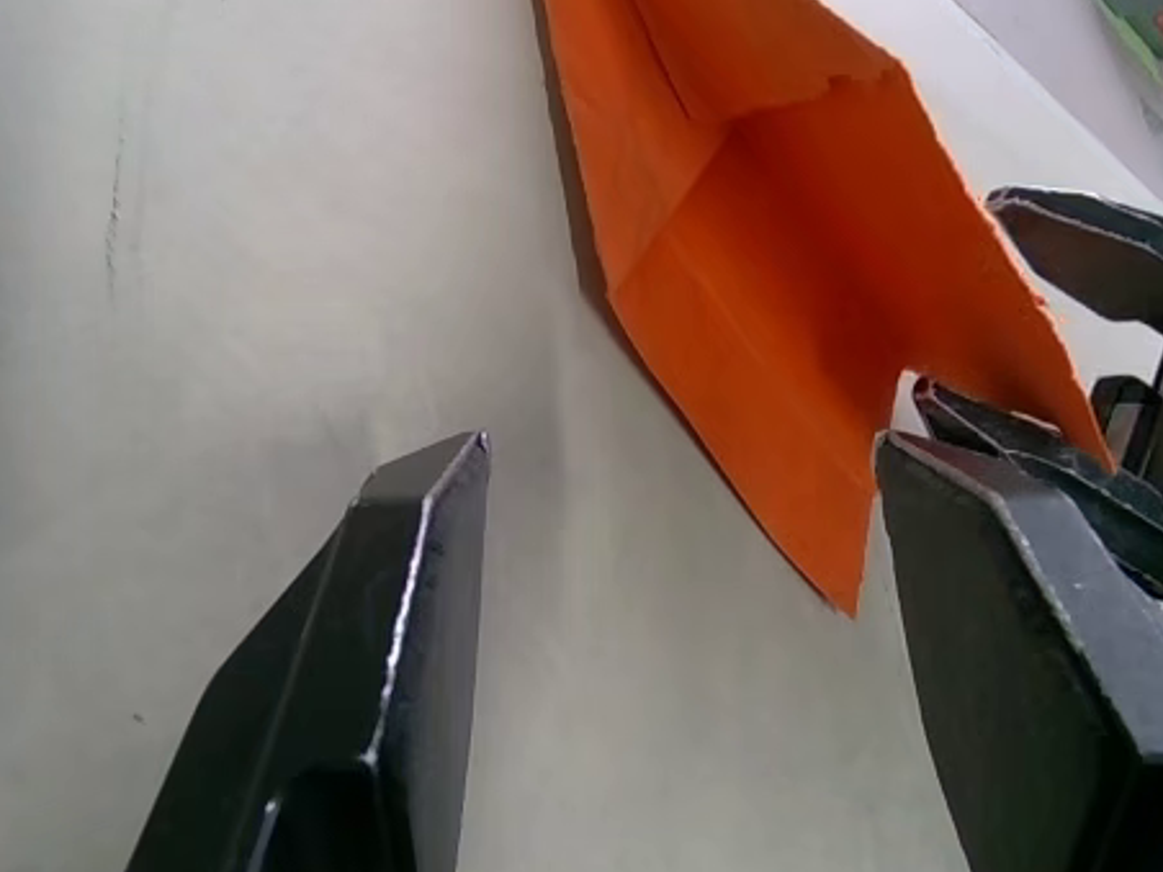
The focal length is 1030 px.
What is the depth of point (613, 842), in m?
0.132
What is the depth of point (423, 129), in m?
0.147
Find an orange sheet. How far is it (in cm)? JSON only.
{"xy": [770, 173], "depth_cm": 18.9}
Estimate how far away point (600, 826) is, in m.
0.131
